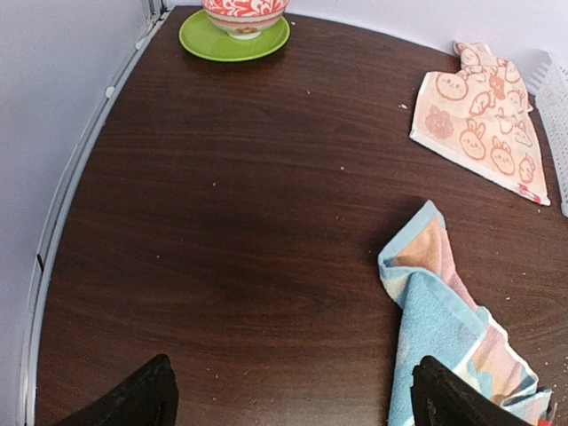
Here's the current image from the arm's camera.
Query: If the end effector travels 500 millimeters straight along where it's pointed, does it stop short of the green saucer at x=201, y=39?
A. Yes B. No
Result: B
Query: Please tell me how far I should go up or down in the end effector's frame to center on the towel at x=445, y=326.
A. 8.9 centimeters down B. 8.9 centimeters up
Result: A
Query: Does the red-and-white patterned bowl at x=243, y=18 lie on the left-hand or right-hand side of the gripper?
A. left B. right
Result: A
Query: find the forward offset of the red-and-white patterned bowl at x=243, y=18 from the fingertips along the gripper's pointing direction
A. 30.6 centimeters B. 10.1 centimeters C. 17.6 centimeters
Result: A
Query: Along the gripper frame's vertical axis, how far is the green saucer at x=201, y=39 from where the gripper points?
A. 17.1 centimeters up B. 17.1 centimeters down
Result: A
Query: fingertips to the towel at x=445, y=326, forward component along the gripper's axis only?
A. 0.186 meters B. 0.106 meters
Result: B
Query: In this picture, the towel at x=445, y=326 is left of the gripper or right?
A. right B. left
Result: A
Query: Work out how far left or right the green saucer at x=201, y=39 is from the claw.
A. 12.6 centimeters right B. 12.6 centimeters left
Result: B
